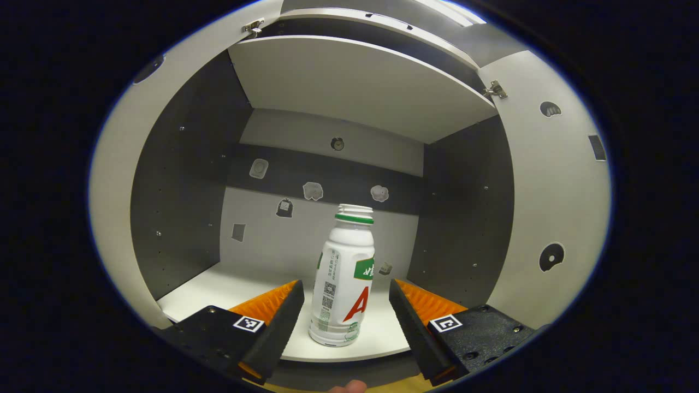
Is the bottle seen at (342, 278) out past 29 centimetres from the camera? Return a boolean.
false
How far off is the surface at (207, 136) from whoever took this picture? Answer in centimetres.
Close to 19.5 centimetres.
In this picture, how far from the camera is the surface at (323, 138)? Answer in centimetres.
Estimated at 36.5 centimetres.
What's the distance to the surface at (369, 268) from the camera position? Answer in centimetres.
Estimated at 14.4 centimetres.
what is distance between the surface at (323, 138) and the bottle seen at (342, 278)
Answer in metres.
Straight line: 0.328 metres.
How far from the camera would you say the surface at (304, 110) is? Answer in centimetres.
It's roughly 35.4 centimetres from the lens.
